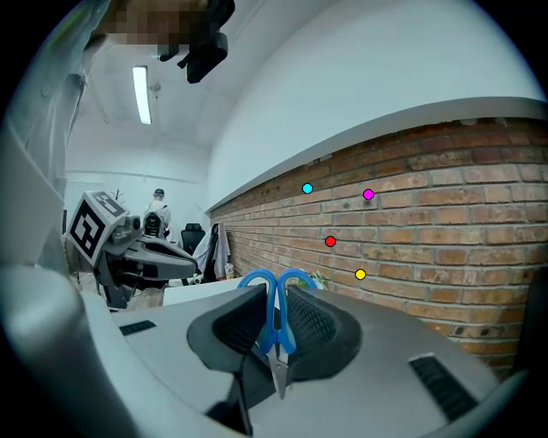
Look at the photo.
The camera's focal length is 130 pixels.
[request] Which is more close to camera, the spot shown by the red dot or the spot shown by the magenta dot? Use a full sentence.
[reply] Weighing the spot shown by the red dot against the spot shown by the magenta dot for camera distance, the nearer is the spot shown by the magenta dot.
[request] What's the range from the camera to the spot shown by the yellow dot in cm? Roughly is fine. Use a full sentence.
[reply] Looking through the camera, the spot shown by the yellow dot is about 42 cm away.
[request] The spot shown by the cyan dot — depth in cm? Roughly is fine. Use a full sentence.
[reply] The distance between the lens and the spot shown by the cyan dot is 66 cm.
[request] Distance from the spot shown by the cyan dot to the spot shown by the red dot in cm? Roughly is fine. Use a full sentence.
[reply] Taking depth into account, the spot shown by the red dot and the spot shown by the cyan dot are 30 cm apart.
